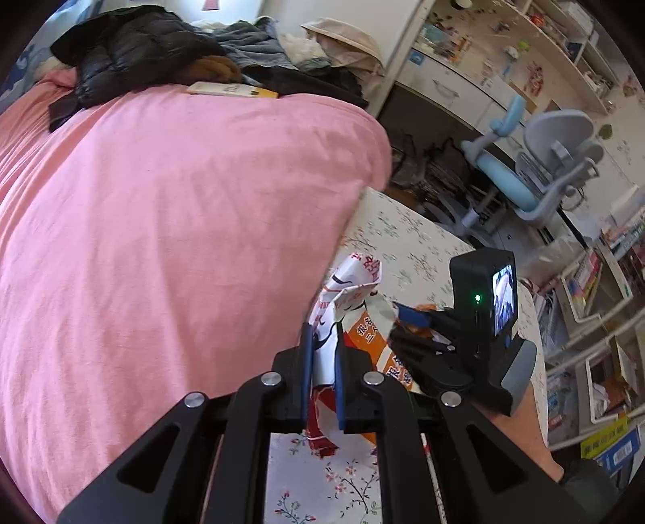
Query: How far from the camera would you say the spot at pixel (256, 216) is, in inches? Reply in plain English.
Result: The z-distance from the camera to the spot at pixel (256, 216) is 9 in.
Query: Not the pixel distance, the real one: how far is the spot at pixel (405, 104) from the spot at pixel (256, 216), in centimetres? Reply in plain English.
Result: A straight line from the spot at pixel (405, 104) to the spot at pixel (256, 216) would be 152 cm long.
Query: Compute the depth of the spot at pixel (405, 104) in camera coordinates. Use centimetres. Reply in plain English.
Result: The distance from the camera to the spot at pixel (405, 104) is 123 cm.
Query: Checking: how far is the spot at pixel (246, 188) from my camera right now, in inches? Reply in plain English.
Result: The spot at pixel (246, 188) is at a depth of 10 in.
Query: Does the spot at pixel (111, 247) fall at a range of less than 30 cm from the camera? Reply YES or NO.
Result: YES
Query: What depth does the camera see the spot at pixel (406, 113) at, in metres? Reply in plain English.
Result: In camera coordinates, the spot at pixel (406, 113) has a depth of 1.27 m.
